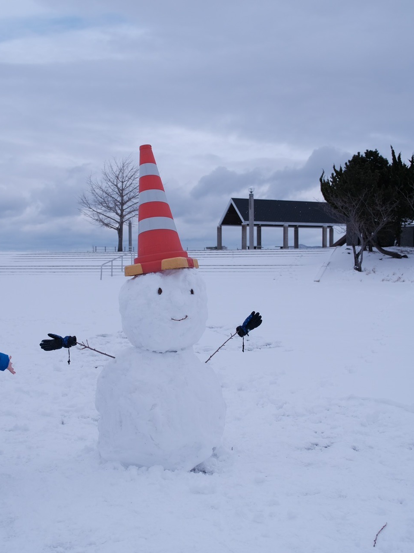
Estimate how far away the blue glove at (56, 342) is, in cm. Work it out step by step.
Edge pixels: (39, 344), (76, 339)
True size ≈ 30.6 cm
Size in the image = sqrt((76 - 39)^2 + (344 - 339)^2) = 37 px
Focal length ≈ 480 px
Depth = focal length * true size / size in the image = 480 * 30.6 / 37 = 397.0 cm
